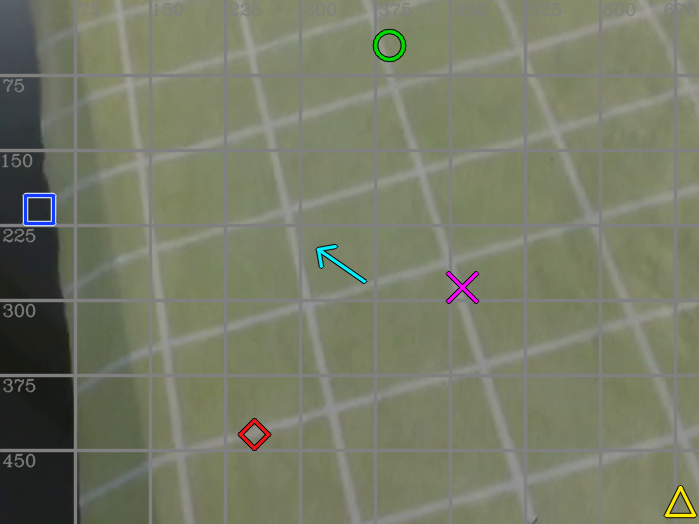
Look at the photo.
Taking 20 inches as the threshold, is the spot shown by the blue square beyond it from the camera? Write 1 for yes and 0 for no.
1

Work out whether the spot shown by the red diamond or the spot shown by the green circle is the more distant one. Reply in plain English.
Between the spot shown by the red diamond and the spot shown by the green circle, the greater distance from the camera belongs to the spot shown by the green circle.

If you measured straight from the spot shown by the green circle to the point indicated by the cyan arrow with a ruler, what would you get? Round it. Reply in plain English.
Going straight from the spot shown by the green circle to the point indicated by the cyan arrow covers 4 inches.

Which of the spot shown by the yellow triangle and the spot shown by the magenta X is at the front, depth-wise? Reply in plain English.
Looking at the spot shown by the yellow triangle and the spot shown by the magenta X, the camera sits closer to the spot shown by the yellow triangle.

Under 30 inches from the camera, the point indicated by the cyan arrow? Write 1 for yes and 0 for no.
1

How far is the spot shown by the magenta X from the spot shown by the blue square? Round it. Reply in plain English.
The direct distance between the spot shown by the magenta X and the spot shown by the blue square works out to 17 inches.

